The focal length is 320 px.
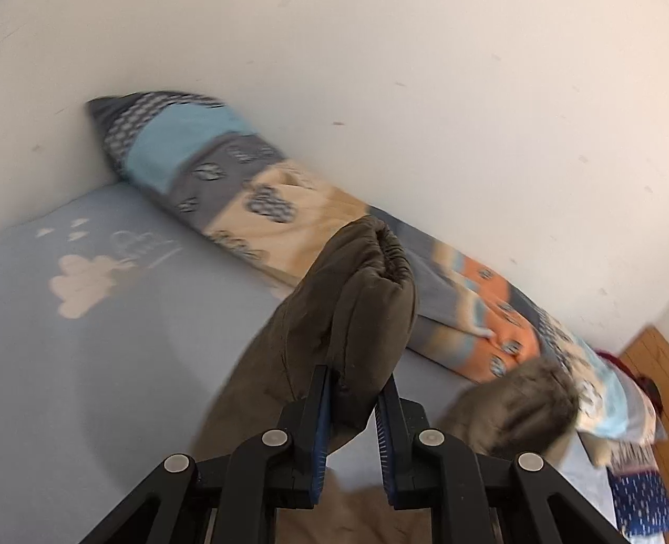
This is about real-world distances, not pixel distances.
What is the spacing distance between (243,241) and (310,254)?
12.1 cm

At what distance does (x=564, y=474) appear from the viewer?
0.507 metres

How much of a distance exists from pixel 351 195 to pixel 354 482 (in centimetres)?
75.2

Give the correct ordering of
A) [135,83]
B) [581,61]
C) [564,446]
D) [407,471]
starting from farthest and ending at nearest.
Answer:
[581,61] → [135,83] → [564,446] → [407,471]

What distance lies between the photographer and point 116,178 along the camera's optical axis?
1.903 feet

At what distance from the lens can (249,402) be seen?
140mm

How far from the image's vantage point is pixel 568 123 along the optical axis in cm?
73.9

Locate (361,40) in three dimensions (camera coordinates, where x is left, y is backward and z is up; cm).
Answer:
(-6.8, -77.0, 68.5)

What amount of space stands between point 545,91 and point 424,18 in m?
0.426

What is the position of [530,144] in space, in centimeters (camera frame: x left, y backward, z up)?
(-59.6, -80.8, 40.4)

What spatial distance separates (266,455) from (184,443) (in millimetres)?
302

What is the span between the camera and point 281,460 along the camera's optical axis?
66mm

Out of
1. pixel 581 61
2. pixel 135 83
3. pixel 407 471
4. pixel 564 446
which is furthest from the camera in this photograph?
pixel 581 61

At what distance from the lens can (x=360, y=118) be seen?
0.882m

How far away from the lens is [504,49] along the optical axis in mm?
690

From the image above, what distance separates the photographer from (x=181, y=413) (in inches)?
12.34

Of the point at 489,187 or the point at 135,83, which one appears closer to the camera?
the point at 135,83

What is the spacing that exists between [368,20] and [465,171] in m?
0.554

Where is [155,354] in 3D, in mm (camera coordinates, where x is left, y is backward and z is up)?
(229, -354, -101)

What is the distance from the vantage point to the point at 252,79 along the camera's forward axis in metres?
0.867

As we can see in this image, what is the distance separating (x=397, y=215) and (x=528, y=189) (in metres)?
0.443

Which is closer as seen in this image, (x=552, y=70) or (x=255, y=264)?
(x=255, y=264)

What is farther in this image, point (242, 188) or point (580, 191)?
point (580, 191)
